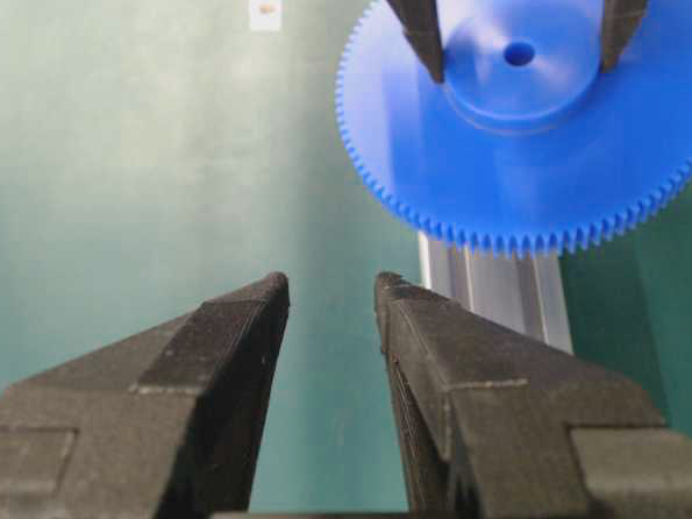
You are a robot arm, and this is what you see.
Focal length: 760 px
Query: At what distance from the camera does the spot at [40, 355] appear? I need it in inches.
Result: 14.0 inches
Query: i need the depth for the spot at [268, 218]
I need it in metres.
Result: 0.384 metres
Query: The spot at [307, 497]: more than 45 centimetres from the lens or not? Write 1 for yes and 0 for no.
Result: 0
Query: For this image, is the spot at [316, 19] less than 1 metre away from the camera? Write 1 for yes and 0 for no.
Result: 1
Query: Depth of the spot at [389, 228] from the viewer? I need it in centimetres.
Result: 37.7 centimetres
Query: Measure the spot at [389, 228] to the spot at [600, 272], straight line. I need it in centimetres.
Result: 10.3 centimetres
